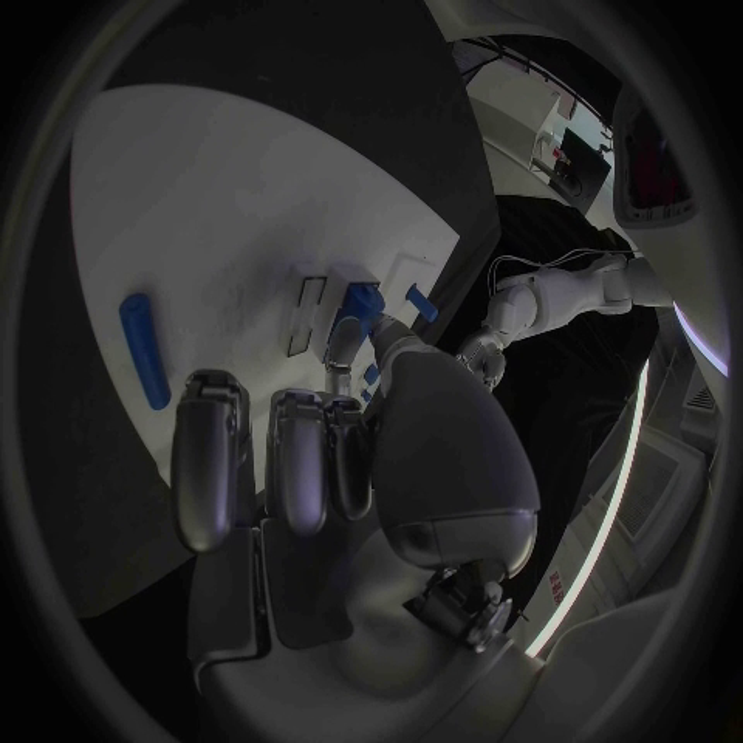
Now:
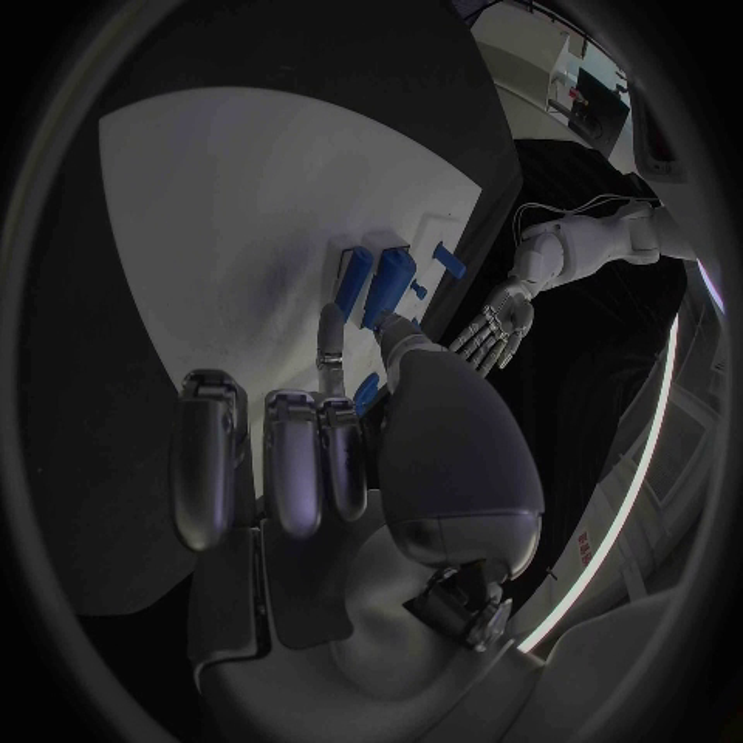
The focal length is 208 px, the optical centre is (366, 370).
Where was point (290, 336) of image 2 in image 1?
[246, 360]
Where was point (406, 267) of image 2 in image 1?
[374, 304]
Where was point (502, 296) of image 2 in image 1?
[474, 345]
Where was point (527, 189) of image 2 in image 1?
[504, 242]
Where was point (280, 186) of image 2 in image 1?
[247, 199]
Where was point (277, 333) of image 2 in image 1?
[233, 355]
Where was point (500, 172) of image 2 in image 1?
[479, 222]
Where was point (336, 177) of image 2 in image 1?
[307, 200]
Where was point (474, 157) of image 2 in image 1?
[454, 203]
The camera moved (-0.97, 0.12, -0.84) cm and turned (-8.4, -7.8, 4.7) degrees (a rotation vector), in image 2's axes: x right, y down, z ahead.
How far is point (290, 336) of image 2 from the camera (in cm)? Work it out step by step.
Same point in image 1: (246, 360)
Lens distortion: too large to triangulate
Depth: about 15.2 cm
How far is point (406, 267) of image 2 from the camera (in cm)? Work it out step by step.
Same point in image 1: (374, 304)
Lens distortion: too large to triangulate
Depth: about 15.0 cm
